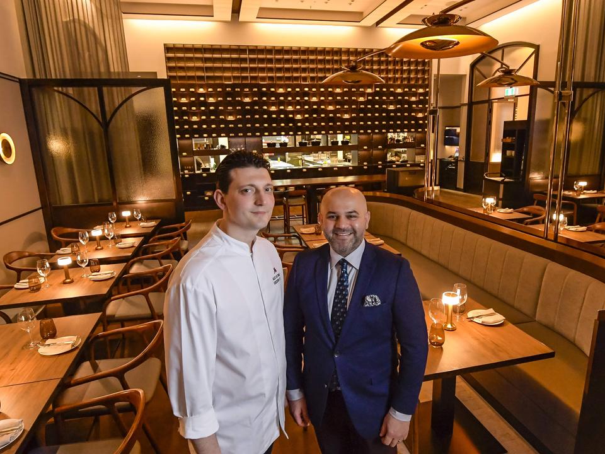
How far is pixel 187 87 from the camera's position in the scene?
9.60 m

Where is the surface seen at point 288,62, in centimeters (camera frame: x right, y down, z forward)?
(-31, -400, 1001)

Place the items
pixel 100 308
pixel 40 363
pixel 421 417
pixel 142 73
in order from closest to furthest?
pixel 40 363
pixel 421 417
pixel 100 308
pixel 142 73

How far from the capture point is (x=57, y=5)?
661 centimetres

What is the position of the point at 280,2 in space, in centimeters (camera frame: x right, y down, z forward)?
(-46, -479, 878)

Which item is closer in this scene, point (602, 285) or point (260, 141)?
point (602, 285)

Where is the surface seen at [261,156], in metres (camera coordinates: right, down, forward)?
(-0.15, -0.26, 1.53)

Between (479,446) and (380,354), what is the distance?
1.43m

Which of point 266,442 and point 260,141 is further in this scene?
point 260,141

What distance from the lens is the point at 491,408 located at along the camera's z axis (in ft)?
9.04

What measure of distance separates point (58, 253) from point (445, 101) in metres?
12.1

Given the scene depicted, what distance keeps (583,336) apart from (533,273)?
0.66 m

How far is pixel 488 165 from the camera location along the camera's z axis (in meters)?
10.8

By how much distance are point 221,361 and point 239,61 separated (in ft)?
31.3

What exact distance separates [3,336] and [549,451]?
10.7ft

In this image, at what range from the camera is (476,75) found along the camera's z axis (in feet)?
36.4

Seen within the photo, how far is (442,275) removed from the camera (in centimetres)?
431

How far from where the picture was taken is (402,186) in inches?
360

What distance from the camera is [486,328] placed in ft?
7.45

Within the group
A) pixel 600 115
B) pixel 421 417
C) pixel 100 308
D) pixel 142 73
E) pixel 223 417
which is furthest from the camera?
pixel 142 73

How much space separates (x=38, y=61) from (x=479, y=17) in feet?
31.7

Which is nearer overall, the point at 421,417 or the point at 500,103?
the point at 421,417

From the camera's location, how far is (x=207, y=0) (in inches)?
342
